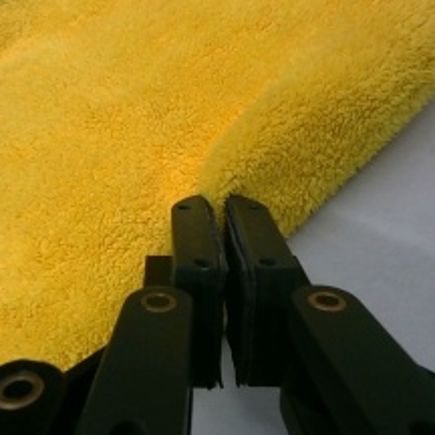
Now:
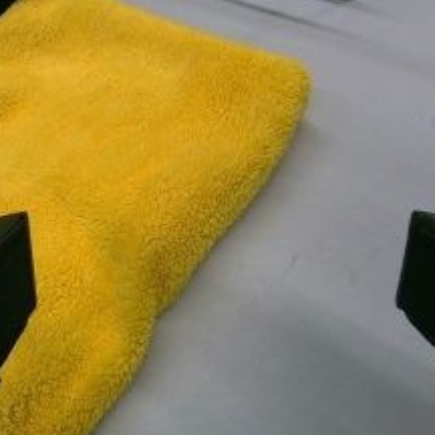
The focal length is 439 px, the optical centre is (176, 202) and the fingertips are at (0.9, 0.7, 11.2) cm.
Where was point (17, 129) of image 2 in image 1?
[116, 24]
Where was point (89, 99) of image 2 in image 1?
out of view
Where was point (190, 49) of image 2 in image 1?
out of view
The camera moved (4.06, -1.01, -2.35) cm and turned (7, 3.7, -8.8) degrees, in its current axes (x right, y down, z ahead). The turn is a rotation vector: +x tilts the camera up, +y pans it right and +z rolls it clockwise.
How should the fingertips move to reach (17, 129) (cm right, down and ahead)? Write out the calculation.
In image 1: (116, 24)
Lens distortion: small
Without the rotation = (116, 24) rotated by (-7, -3.7, 8.8) degrees = (113, 74)
Shift in x = 113 - 17 = 96 px
Pixels from centre = 113 - 176 = -63 px
Depth = (focal length * move right - pixels from centre * move ahead) / shift = (439 * 4.06 - (-63) * (-2.35)) / 96 = (1782.34 - 148.05) / 96 = 1634.29 / 96 = 17.0 cm
Right of the camera = (x - centre x) * depth / focal length = (17 - 176) * 17.0 / 439 = -6.2 cm
Down from the camera = (y - centre y) * depth / focal length = (129 - 202) * 17.0 / 439 = -2.8 cm
Offset = (right, down, depth) - fingertips = (-6.2, -2.8, 17.0) - (0.9, 0.7, 11.2) = (-7.1, -3.5, 5.8) cm
Is that point where the fingertips would close? no
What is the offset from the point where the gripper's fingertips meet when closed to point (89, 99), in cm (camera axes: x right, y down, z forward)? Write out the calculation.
In image 1: out of view, so can't triangulate
Depth: about 17.6 cm
Right of the camera = (x - centre x) * depth / focal length = (89 - 176) * 17.6 / 439 = -3.5 cm
Down from the camera = (y - centre y) * depth / focal length = (99 - 202) * 17.6 / 439 = -4.1 cm
Offset = (right, down, depth) - fingertips = (-3.5, -4.1, 17.6) - (0.9, 0.7, 11.2) = (-4.4, -4.8, 6.4) cm
Is that point where the fingertips would close? no
